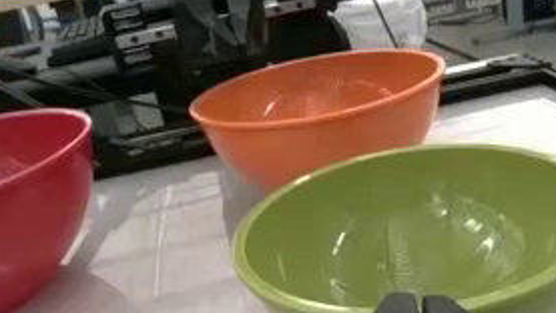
In this picture, how far from the camera is the spot at pixel (115,27)? Measure in cm.
=> 55.9 centimetres.
What distance separates the spot at pixel (19,207) from the camera? Measure in cm.
=> 44.6 centimetres.
what depth is the spot at pixel (400,209) at
Measure in cm.
=> 42.0 centimetres.
How far does the camera sit from the spot at pixel (201,27)? Measure in cm.
=> 53.7 centimetres.
Check if the spot at pixel (139,3) is closer to camera than the spot at pixel (195,189).
=> Yes.
Depth reading at the spot at pixel (312,243)? Measure in cm.
=> 39.9 centimetres.
What's the straight distance from the spot at pixel (195,189) over to the spot at pixel (312,243)? Measure in cm.
=> 27.0 centimetres.
